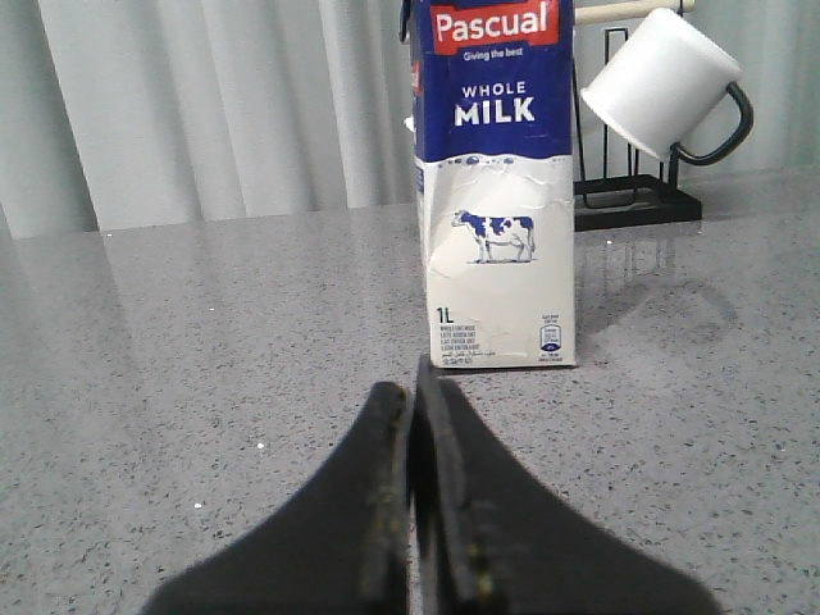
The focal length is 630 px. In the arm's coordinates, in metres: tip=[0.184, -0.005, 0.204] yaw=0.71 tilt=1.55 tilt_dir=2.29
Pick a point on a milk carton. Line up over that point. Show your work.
Milk carton: pixel (499, 192)
Going straight down, the gripper lands: below the picture
Offset right in the picture: about 0.044 m
Offset up in the picture: about 0.196 m
Picture right, in the arm's axes = (cos(yaw), sin(yaw)) = (cos(0.71), sin(0.71)) = (0.758, 0.652)
Picture up, in the arm's axes = (-sin(yaw), cos(yaw)) = (-0.652, 0.758)
Move = offset right * picture right + offset up * picture up = 0.044 * (0.758, 0.652) + 0.196 * (-0.652, 0.758) = (-0.094, 0.177) m
New position = tip + move = (0.184, -0.005) + (-0.094, 0.177) = (0.090, 0.172) m
Length of the move = sqrt((-0.094)^2 + 0.177^2) = 0.200 m
Lined up before the move (within 0.02 m)? 0.200 >= 0.02, so no
